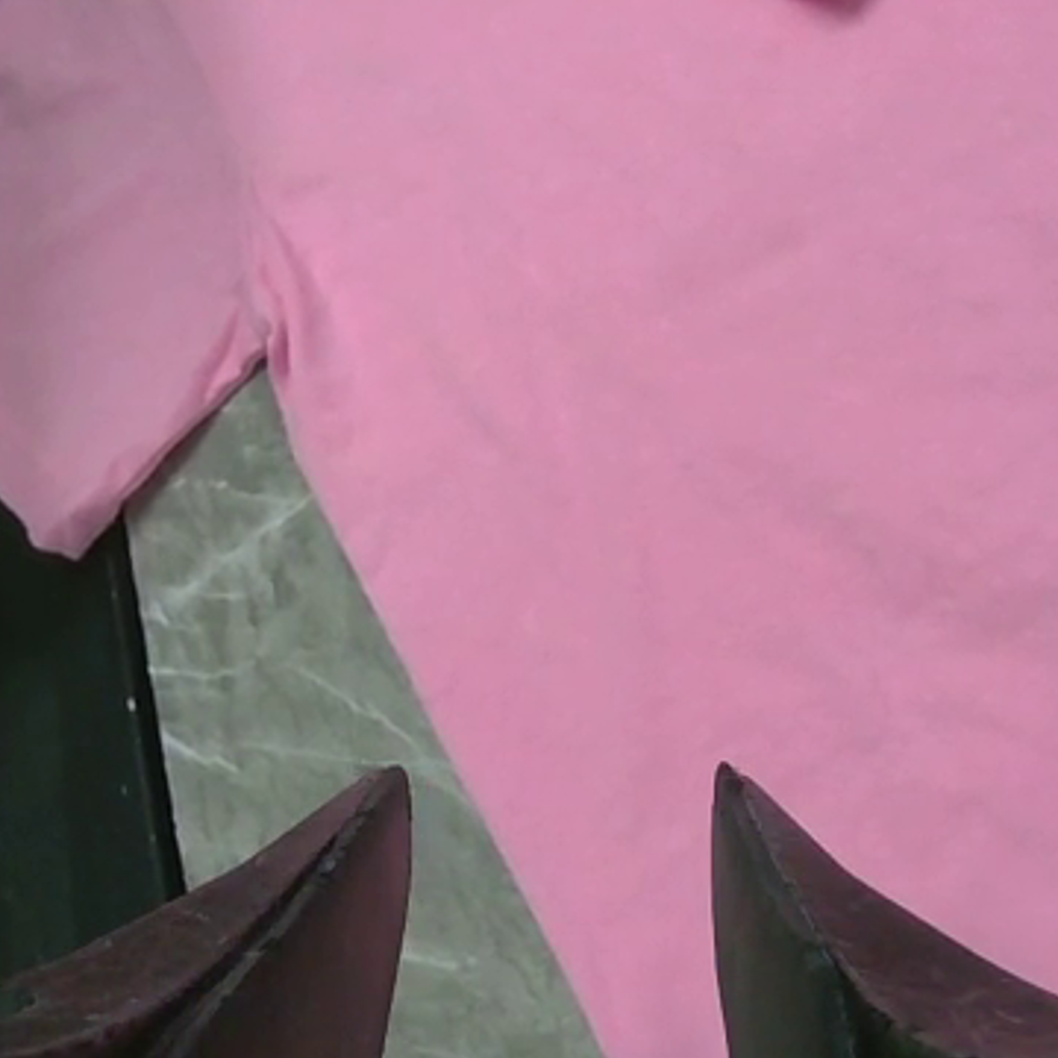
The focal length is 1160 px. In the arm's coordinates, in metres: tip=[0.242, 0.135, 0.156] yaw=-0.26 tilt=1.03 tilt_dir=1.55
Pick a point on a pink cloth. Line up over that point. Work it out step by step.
Pink cloth: pixel (941, 401)
Spot straight below the gripper: (795, 796)
Gap right in the image: about 0.038 m
Gap up in the image: about 0.095 m
Image right, in the arm's axes = (cos(yaw), sin(yaw)) = (cos(-0.26), sin(-0.26)) = (0.966, -0.257)
Image up, in the arm's axes = (-sin(yaw), cos(yaw)) = (0.257, 0.966)
Move = gap right * image right + gap up * image up = 0.038 * (0.966, -0.257) + 0.095 * (0.257, 0.966) = (0.061, 0.082) m
New position = tip + move = (0.242, 0.135) + (0.061, 0.082) = (0.303, 0.217) m
Length of the move = sqrt(0.061^2 + 0.082^2) = 0.102 m
Already lined up (within 0.02 m)? 0.102 >= 0.02, so no
